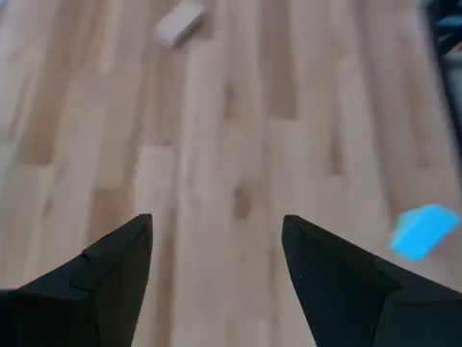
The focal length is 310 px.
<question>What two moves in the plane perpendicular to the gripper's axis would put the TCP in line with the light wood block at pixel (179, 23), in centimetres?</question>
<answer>2.9 left, then 10.0 up</answer>
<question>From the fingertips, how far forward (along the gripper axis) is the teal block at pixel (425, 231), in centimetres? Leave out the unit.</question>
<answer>16.4</answer>
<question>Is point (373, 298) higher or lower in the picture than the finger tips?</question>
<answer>lower</answer>
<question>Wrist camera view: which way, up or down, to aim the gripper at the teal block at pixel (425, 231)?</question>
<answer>down</answer>
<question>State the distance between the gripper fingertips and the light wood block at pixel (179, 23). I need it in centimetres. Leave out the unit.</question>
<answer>32.7</answer>
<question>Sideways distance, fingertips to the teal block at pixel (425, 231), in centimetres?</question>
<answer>21.1 right</answer>
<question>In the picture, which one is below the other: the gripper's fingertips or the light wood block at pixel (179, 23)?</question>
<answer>the gripper's fingertips</answer>
